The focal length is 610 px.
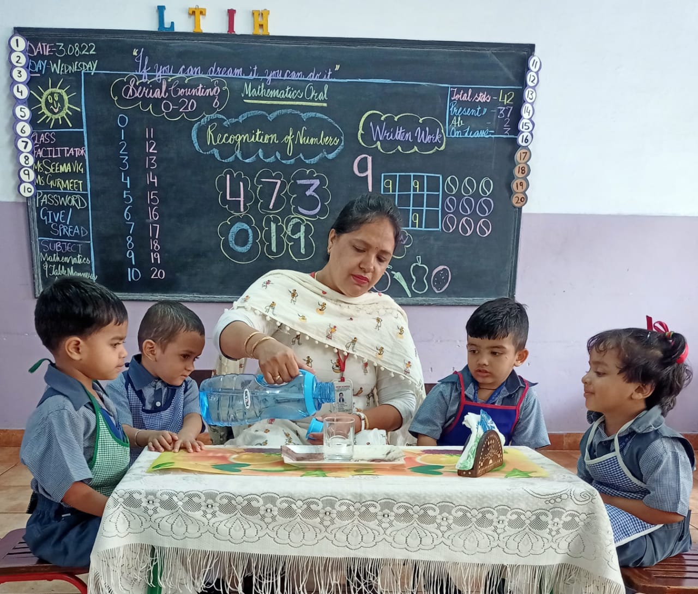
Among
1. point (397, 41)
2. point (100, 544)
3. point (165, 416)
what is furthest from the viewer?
point (397, 41)

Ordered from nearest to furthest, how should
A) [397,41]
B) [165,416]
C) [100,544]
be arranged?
[100,544]
[165,416]
[397,41]

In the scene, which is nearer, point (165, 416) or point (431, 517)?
point (431, 517)

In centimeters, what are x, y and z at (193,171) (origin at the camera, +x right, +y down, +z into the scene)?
(-90, -72, 352)

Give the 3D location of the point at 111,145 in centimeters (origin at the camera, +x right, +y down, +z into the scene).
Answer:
(-135, -86, 348)

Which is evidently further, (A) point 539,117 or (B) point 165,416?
(A) point 539,117

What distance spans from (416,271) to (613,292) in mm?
1244

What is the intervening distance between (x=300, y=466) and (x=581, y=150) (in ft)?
10.0

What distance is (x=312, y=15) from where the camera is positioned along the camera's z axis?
3.45 m

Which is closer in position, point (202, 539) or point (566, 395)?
point (202, 539)

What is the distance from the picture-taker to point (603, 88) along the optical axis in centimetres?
362

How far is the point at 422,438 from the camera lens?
71.0 inches

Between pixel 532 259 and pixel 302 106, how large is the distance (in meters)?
1.65

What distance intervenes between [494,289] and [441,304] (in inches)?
13.1

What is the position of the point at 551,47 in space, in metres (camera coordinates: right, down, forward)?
(1.18, -1.45, 3.55)

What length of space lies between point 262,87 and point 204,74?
330mm

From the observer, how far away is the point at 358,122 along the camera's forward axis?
354 centimetres

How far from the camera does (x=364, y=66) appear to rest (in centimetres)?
351

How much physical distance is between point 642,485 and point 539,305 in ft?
7.60

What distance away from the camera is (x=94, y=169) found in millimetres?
3490

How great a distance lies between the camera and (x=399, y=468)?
1.29 meters

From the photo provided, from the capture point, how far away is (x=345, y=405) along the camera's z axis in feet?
5.44

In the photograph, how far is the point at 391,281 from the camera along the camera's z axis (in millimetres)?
3654
